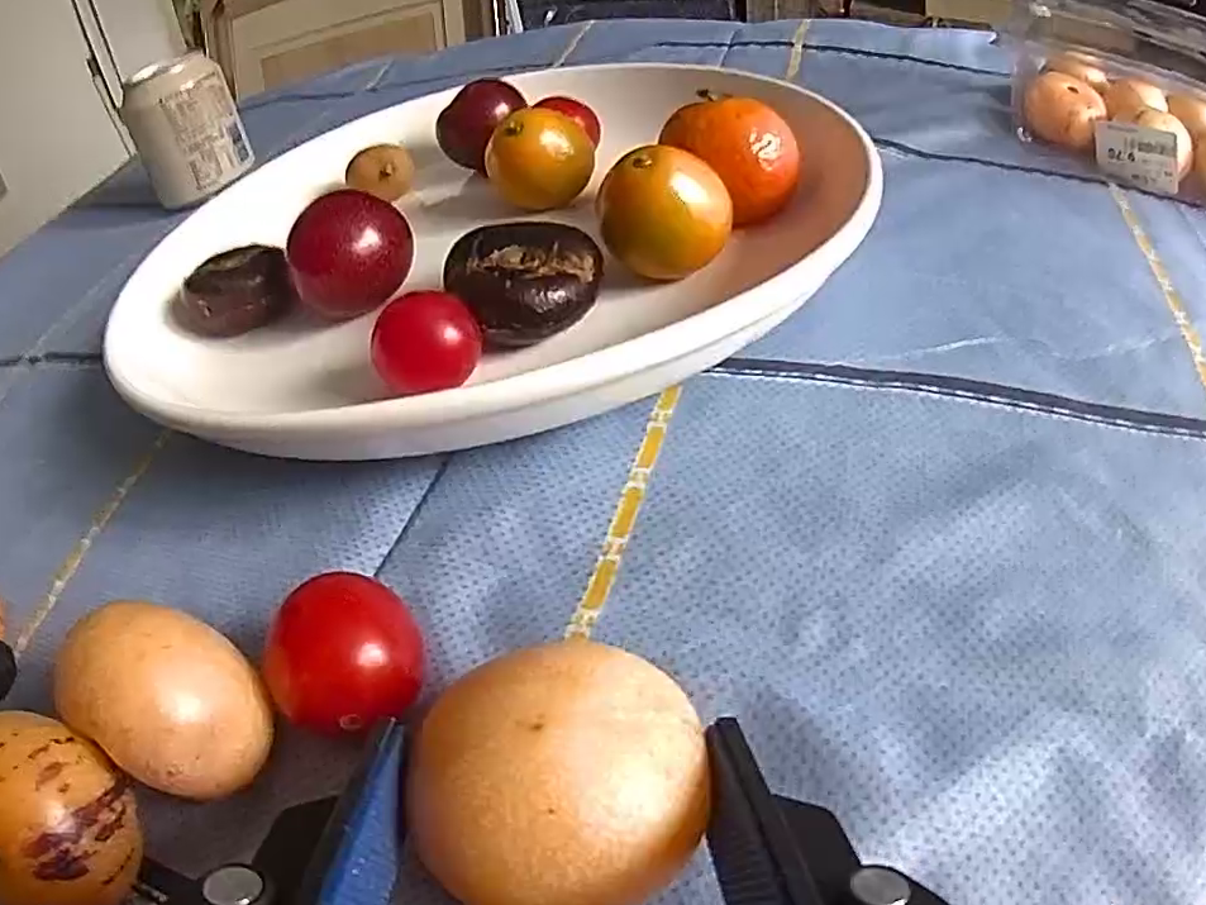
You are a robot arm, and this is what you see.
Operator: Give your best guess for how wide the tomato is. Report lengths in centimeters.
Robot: 3
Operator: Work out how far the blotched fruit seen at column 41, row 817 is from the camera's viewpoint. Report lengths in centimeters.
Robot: 11
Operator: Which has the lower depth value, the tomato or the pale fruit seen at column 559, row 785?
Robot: pale fruit
